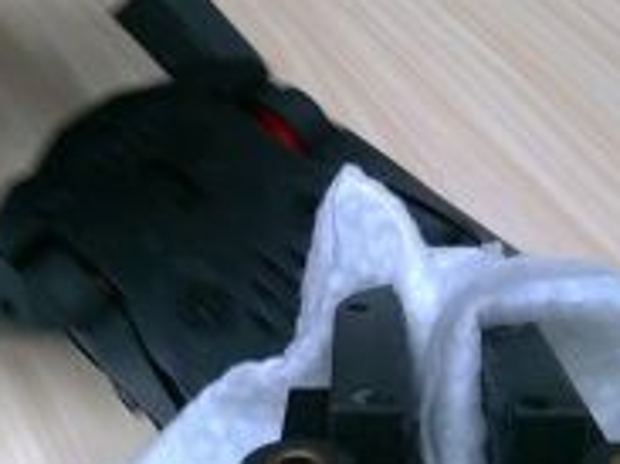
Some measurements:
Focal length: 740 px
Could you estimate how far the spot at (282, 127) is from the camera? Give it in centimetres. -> Looks like 16.2cm.
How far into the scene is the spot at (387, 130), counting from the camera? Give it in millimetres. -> 203mm from the camera.
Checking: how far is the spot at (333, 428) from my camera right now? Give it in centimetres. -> 7.2cm or so.
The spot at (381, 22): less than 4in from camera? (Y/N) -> N
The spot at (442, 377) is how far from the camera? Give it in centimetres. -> About 8.6cm from the camera.
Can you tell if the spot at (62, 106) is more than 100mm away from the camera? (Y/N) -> Y
